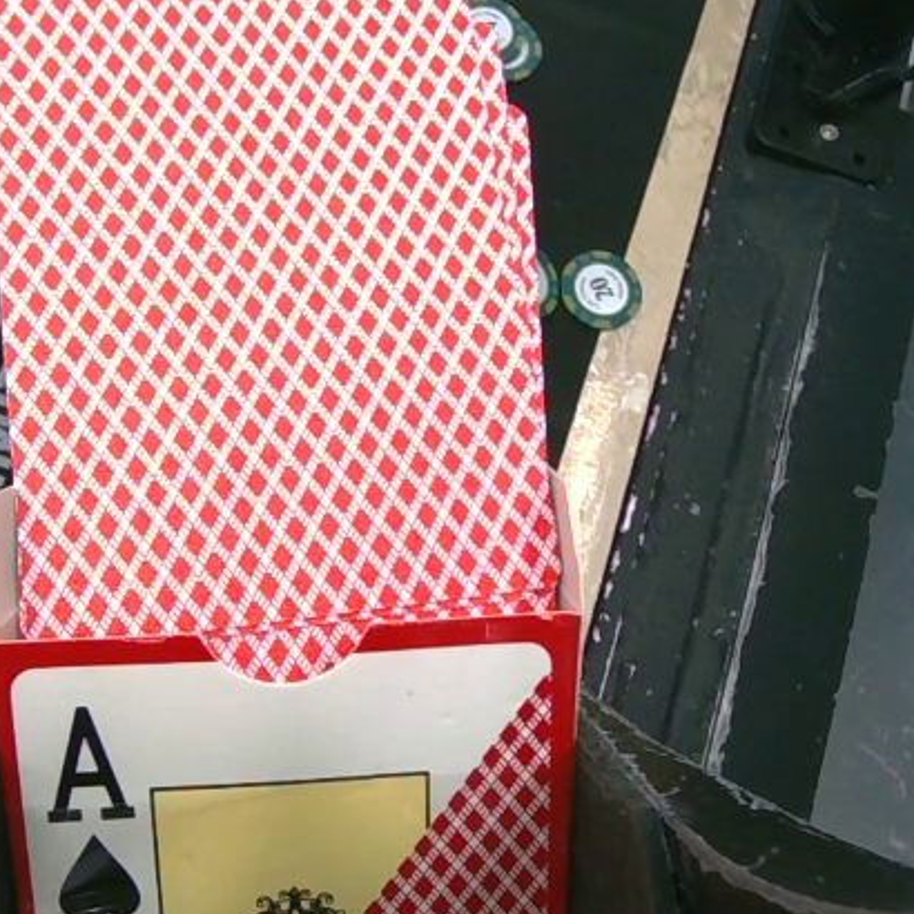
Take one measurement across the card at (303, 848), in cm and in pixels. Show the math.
Real size ≈ 5.9 cm
Endpoints: (26, 863), (552, 835)
Size in pixels = √((552 − 26)² + (863 − 835)²) = 527 px
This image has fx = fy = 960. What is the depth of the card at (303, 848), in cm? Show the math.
Depth = focal length × real size ÷ size in pixels = 960 × 5.9 ÷ 527 = 10.7 cm
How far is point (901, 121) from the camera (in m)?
0.487
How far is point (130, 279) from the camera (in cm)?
11.3
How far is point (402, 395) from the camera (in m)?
0.113
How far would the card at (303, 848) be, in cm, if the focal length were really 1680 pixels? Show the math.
Depth = focal length × real size ÷ size in pixels = 1680 × 5.9 ÷ 527 = 18.8 cm
